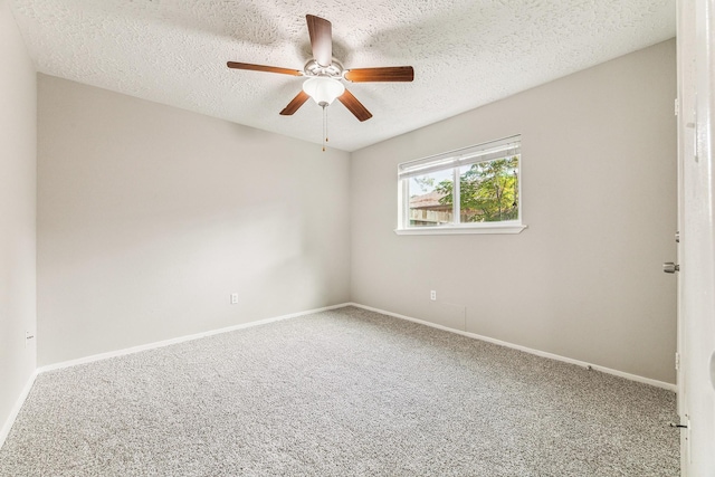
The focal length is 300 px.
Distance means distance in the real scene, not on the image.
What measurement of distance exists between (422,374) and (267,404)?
109 centimetres

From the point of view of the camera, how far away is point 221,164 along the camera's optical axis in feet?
10.6

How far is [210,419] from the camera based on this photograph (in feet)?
5.54

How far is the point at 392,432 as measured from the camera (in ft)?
5.14

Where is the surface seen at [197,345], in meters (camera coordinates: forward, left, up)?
(2.82, 1.50, -1.01)

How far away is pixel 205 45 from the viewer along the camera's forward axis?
200cm

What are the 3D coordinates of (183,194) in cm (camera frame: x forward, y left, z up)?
(300, 173, 43)

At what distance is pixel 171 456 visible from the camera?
141 centimetres

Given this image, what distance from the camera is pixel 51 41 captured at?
1.96 m

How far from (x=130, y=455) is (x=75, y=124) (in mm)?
2524

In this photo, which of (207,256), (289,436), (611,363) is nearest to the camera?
(289,436)

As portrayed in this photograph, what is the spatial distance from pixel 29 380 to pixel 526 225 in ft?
12.9

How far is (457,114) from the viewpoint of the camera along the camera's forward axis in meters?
3.10

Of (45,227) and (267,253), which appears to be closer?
(45,227)

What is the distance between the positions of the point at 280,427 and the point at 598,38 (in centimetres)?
303

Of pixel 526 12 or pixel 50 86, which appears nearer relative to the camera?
pixel 526 12

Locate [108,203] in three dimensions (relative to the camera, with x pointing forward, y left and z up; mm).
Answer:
(2596, 2146, 299)

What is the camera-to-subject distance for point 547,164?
249 cm

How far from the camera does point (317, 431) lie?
1.58 meters

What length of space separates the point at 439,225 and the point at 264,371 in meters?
2.31

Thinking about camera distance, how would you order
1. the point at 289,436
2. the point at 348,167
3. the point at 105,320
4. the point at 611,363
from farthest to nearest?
1. the point at 348,167
2. the point at 105,320
3. the point at 611,363
4. the point at 289,436

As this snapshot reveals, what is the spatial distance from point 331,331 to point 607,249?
2.51 meters

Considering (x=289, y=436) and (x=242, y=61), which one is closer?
(x=289, y=436)
